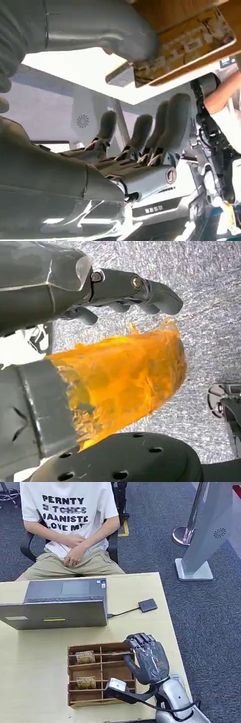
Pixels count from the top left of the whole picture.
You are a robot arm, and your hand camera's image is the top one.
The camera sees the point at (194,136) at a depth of 197cm.
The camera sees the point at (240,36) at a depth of 13cm.
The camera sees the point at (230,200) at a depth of 176cm.
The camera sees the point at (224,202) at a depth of 178cm.
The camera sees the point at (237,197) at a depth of 171cm.
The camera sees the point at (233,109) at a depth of 95cm.
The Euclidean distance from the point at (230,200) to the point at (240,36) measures 200cm.
